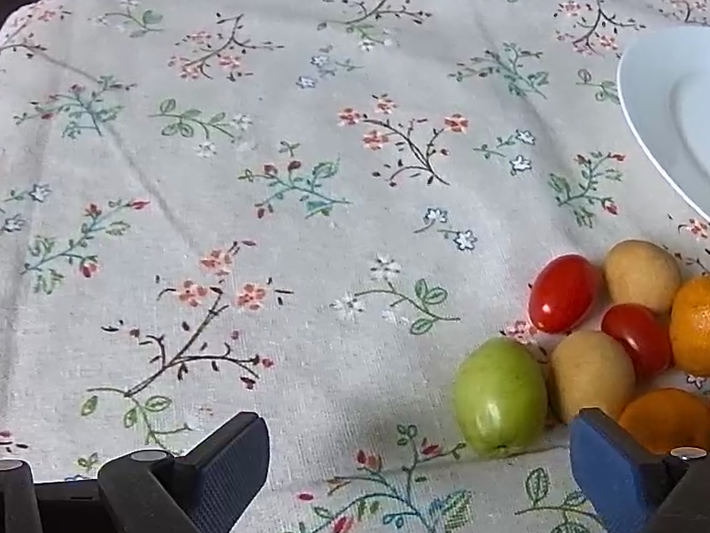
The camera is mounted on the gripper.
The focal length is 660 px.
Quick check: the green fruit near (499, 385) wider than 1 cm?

yes

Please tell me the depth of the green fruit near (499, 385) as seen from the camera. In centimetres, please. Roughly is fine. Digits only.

18

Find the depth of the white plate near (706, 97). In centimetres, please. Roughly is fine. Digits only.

32

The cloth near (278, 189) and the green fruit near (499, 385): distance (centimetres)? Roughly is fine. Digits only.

12

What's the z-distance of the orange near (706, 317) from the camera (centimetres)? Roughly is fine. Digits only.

20

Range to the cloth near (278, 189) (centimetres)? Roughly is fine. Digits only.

25

